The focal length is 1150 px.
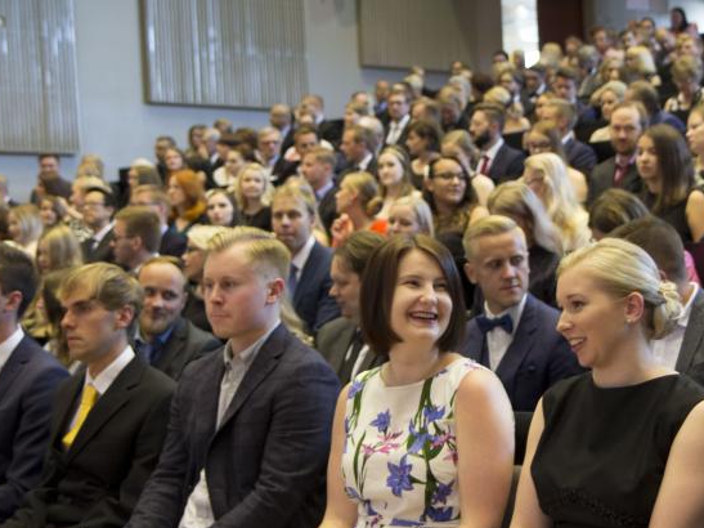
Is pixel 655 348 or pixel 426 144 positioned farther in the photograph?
pixel 426 144

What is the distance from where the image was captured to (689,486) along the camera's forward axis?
6.76ft

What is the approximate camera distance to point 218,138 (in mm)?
11144

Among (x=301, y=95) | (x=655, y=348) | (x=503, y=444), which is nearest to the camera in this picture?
(x=503, y=444)

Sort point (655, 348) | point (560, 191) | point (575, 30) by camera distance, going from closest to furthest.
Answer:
point (655, 348)
point (560, 191)
point (575, 30)

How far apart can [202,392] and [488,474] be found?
98 centimetres

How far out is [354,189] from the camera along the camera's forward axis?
5.94 m

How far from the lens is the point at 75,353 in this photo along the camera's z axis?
3474 mm

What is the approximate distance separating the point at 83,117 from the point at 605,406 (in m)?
11.6

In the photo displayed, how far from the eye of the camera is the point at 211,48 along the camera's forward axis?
14057 millimetres

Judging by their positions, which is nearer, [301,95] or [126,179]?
[126,179]

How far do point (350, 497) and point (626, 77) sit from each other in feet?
23.2

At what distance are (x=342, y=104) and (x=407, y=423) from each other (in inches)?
508

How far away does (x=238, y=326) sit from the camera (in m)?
3.07

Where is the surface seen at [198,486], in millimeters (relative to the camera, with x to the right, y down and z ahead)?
(-407, 593, 3118)

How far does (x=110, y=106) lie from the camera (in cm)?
1337

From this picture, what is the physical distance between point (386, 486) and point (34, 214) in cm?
514

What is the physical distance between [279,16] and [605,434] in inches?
515

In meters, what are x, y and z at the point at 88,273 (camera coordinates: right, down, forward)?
(-0.79, 0.03, 3.52)

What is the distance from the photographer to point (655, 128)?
4934 millimetres

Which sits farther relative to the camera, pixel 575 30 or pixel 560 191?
pixel 575 30

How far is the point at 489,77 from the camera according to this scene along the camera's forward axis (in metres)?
11.1

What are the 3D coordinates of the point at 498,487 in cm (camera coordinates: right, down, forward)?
(32, 48, 246)
